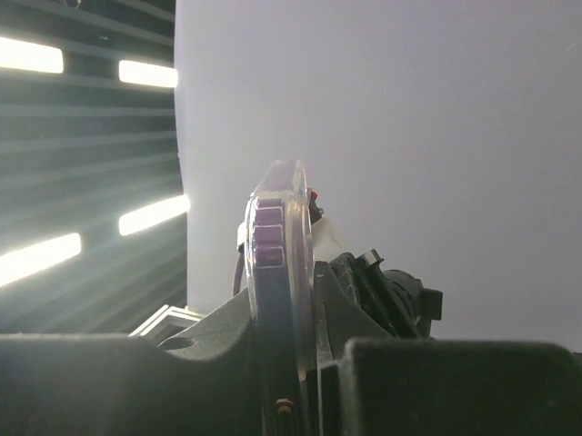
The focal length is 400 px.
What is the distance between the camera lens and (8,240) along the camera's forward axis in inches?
75.53

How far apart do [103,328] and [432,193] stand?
2.45 metres

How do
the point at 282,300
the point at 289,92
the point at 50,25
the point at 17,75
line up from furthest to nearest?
the point at 50,25 → the point at 17,75 → the point at 289,92 → the point at 282,300

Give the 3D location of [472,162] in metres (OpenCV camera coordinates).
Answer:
(0.323, -0.099, 0.680)

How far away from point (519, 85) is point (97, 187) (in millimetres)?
2294

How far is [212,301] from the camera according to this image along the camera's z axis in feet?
3.19

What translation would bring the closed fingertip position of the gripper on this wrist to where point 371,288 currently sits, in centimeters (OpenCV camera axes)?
(4.9, 2.8, 10.4)

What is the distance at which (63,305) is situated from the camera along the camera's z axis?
2249 mm

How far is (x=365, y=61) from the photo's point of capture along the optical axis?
2.255 ft

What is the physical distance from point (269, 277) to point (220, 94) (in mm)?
770

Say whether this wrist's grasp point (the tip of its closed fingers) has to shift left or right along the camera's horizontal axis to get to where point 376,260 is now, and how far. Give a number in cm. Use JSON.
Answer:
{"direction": "right", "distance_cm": 5.3}

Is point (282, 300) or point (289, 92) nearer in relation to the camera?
point (282, 300)

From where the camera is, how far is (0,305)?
75.95 inches

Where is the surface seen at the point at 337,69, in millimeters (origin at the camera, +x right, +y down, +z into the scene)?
(86, -269, 707)

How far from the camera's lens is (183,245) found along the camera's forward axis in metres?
3.25

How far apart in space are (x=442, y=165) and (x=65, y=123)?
2.06 metres

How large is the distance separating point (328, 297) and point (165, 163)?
297.8cm

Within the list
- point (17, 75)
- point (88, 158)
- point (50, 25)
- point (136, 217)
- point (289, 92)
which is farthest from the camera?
point (136, 217)

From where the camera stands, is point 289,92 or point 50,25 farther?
point 50,25

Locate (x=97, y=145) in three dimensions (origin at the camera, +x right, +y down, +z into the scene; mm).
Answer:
(-1103, -415, 2316)

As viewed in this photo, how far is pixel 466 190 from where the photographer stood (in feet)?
2.29

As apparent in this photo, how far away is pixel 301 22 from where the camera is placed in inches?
27.63

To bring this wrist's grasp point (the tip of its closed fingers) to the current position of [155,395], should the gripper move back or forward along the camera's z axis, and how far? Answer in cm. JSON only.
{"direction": "back", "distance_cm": 10.8}

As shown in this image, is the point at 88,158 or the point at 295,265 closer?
the point at 295,265

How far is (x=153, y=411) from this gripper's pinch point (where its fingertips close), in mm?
110

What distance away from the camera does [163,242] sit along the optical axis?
300.0 centimetres

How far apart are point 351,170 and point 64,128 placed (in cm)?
190.4
